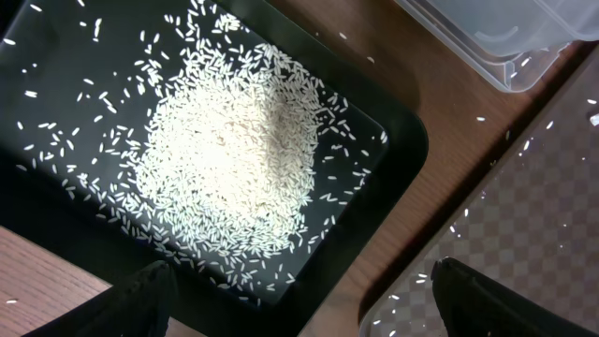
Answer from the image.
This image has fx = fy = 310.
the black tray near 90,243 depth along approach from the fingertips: 0.083m
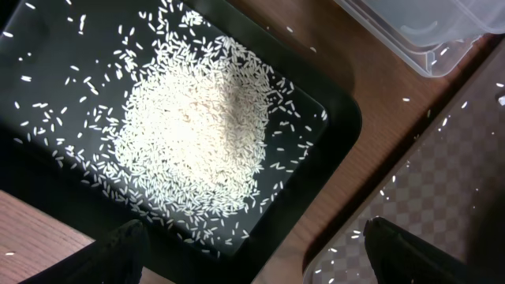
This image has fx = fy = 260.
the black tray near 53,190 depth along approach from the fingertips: 0.086m
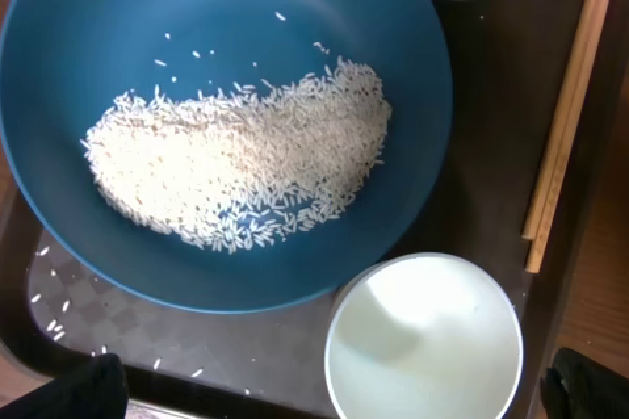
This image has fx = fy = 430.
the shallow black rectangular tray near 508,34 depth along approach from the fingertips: 0.210m
